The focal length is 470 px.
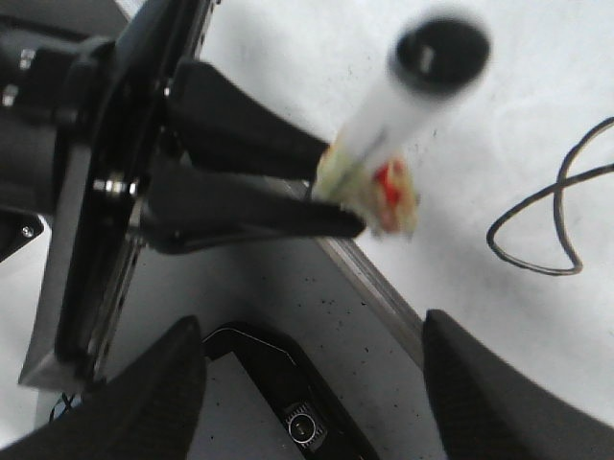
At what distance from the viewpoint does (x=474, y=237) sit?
0.673ft

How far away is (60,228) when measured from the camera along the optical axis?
0.131 m

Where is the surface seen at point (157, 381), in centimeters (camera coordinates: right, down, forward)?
(-2.7, 2.9, 8.4)

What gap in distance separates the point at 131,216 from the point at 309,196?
66 millimetres

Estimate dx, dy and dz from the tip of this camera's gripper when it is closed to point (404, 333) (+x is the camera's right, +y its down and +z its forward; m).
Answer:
(0.048, 0.027, 0.126)

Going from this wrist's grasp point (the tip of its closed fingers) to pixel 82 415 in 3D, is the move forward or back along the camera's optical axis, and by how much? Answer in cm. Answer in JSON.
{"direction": "back", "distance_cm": 4.4}

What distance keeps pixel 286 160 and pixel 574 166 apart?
0.104m

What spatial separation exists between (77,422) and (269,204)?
0.089m

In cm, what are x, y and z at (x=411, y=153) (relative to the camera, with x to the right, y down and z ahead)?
(4.6, -3.0, 21.4)

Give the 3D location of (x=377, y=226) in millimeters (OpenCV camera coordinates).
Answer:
(23, 2, 161)

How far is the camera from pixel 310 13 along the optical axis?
0.231 metres

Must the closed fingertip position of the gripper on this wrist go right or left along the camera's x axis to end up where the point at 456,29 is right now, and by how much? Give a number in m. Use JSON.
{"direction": "right", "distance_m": 0.028}

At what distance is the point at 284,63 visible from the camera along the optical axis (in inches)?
9.95

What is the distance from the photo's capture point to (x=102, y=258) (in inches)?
5.68

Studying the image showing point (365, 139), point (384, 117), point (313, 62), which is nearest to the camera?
point (365, 139)

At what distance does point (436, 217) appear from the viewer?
21.5 centimetres

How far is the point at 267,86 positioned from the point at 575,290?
0.605ft

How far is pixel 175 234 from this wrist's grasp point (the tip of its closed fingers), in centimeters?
5.8

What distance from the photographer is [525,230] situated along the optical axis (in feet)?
0.620

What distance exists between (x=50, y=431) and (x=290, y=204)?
96 millimetres

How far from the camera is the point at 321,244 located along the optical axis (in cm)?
27.0

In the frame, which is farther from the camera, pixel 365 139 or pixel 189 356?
pixel 365 139

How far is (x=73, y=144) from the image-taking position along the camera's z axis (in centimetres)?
13.1

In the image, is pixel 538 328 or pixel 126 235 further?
pixel 538 328

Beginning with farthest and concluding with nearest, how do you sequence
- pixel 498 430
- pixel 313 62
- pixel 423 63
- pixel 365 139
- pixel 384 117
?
pixel 313 62
pixel 384 117
pixel 365 139
pixel 423 63
pixel 498 430

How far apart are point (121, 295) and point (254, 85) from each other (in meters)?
0.162

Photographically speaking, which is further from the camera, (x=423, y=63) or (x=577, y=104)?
(x=577, y=104)
